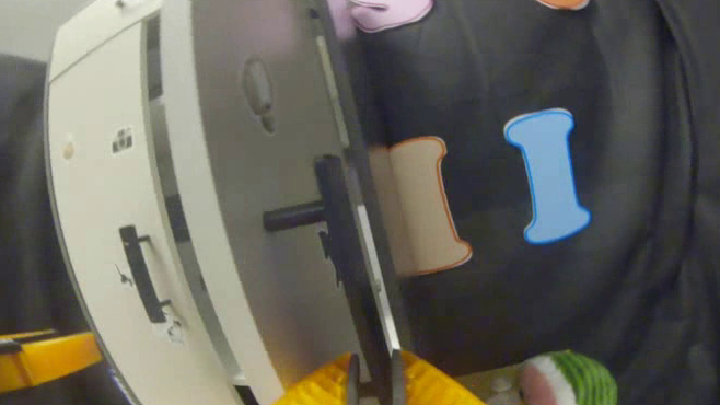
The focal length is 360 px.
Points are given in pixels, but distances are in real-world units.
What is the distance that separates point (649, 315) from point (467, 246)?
0.583 m

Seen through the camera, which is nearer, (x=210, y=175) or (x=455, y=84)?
(x=210, y=175)

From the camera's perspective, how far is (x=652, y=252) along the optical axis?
62.1 centimetres

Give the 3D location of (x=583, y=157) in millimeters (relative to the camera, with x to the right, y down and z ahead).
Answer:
(450, -107, 601)

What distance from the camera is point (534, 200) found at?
63.1 centimetres

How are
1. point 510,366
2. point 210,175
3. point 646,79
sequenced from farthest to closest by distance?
point 510,366, point 646,79, point 210,175

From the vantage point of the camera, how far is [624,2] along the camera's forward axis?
510 mm

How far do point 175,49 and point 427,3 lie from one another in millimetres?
692

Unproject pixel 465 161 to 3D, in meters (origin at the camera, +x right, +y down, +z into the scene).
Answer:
(0.205, -0.091, 0.656)

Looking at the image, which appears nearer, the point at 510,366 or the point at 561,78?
the point at 561,78

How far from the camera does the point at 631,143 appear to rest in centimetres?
57.9

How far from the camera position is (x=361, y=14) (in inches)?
25.88

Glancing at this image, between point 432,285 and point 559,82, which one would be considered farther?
point 432,285

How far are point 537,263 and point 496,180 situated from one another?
22.4 cm

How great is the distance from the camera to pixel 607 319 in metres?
0.655

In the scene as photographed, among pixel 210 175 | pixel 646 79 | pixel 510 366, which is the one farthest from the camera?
pixel 510 366

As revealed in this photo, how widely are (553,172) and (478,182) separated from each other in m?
0.153

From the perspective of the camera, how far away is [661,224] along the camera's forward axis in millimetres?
607

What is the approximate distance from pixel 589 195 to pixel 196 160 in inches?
28.48

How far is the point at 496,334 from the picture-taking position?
716mm

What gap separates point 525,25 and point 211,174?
729 millimetres

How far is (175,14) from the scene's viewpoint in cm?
11.6

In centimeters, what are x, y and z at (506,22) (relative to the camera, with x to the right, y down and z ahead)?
(29.6, -42.3, 58.9)
